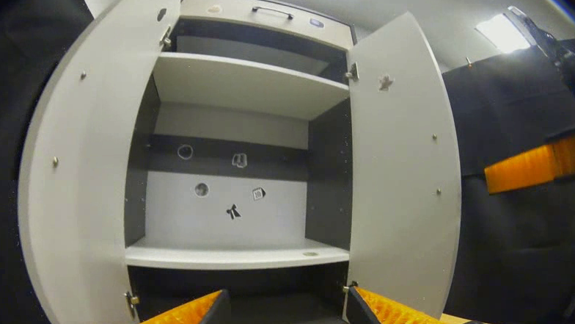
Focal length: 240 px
<question>closer one? the spot at pixel (483,164) / the handle seen at (271,12)</question>
<answer>The handle seen at (271,12).</answer>
<question>Depth estimate for the cabinet seen at (238,142), please.</question>
<answer>About 692 millimetres.</answer>
<question>camera to the back panel seen at (231,200) distance pls</question>
<answer>About 659 millimetres.</answer>
<question>Which is at a greater distance from the camera, the spot at pixel (331,38) or the spot at pixel (383,174)?</question>
<answer>The spot at pixel (331,38).</answer>
<question>Looking at this photo, would you say the spot at pixel (247,272) is nearer to the camera than the spot at pixel (139,292)?</question>
<answer>Nope.</answer>
<question>Along the viewing direction, how far away is the spot at pixel (184,147)?</question>
<answer>About 628 millimetres.</answer>
